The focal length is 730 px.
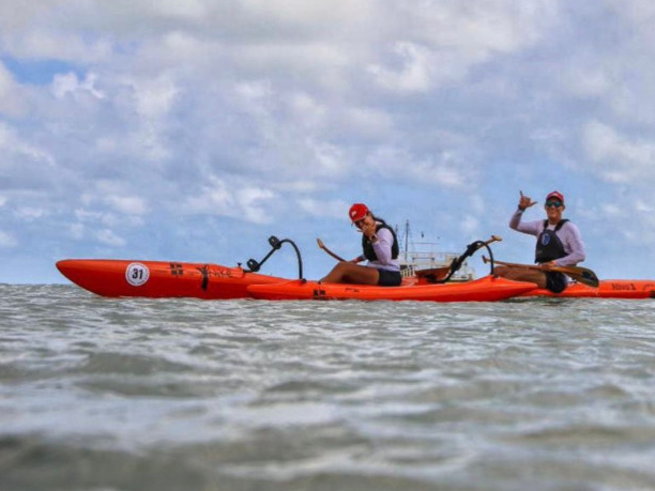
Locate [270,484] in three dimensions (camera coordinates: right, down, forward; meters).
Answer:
(-0.16, 0.68, 2.08)

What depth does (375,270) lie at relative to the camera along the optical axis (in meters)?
11.3

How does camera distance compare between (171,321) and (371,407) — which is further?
(171,321)

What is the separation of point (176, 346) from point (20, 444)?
2.47 metres

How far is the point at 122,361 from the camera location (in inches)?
165

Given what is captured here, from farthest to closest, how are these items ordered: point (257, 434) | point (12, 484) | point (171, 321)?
point (171, 321), point (257, 434), point (12, 484)

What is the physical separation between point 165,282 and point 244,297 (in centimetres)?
124

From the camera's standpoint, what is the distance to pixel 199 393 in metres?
3.34

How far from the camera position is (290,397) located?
10.6ft

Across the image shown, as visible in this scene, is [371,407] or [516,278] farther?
[516,278]

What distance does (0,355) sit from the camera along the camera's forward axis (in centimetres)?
454

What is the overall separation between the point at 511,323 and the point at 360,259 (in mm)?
5315

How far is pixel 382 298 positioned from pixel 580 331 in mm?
4634

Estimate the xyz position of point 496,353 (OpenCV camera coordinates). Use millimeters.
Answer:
(1096, 704, 4692)

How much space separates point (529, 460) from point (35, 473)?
1.50m

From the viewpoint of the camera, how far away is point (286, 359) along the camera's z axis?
4.32 meters

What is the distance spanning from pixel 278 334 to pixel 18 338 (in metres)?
1.90

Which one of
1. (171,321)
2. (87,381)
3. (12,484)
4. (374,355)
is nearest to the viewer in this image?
(12,484)

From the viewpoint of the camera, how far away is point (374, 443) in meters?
2.47

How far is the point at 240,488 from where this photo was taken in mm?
2054

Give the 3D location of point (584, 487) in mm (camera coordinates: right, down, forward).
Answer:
(735, 691, 2046)

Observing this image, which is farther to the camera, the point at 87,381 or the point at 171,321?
the point at 171,321

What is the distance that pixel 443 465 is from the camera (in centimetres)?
223
